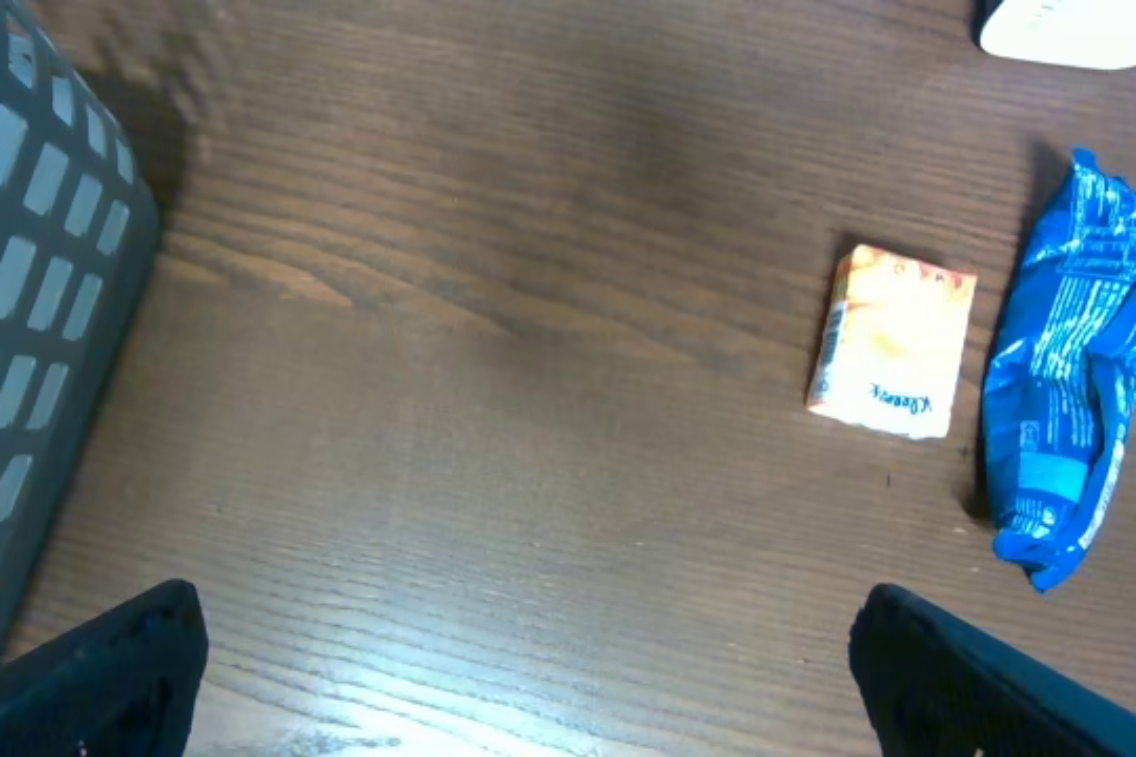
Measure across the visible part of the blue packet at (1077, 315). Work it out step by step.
True span ≈ 17.3 cm
Endpoints: (1020, 564), (1110, 176)
Apparent span = √((1110 - 1020)² + (564 - 176)²) = 398 px
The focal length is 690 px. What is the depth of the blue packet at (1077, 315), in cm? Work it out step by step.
Distance from the camera = focal length × true span / apparent span = 690 × 17.3 / 398 = 30.0 cm
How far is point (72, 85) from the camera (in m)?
0.239
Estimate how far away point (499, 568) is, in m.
0.307
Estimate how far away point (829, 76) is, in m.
0.341
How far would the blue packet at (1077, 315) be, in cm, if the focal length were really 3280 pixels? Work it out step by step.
Distance from the camera = focal length × true span / apparent span = 3280 × 17.3 / 398 = 142.6 cm
